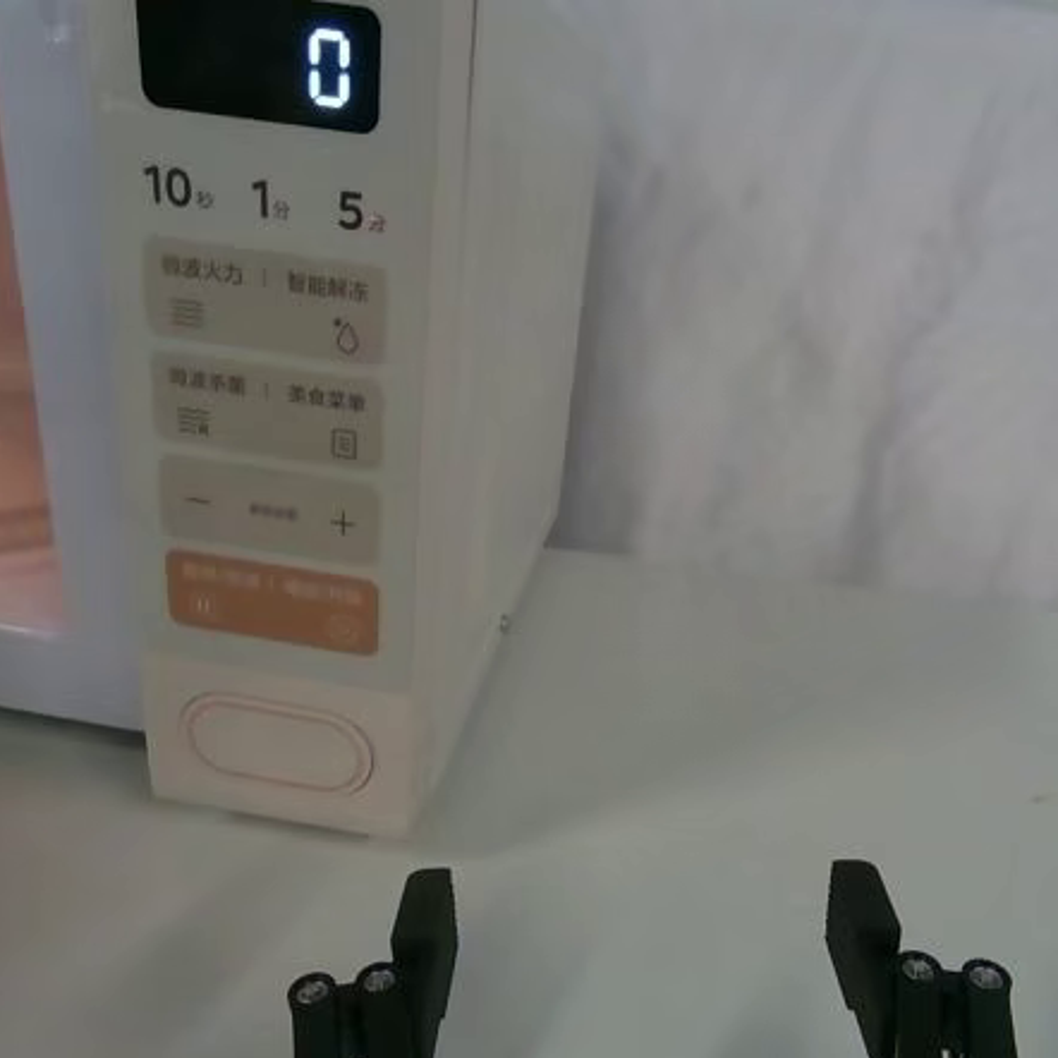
Give me a length estimate for the button at 281,745. Give it in millimeters. Reply in plain English.
Maybe 56 mm.

Please report the distance between the lens and the button at 281,745. Give it in millimeters. Reply in plain English.
Looks like 271 mm.

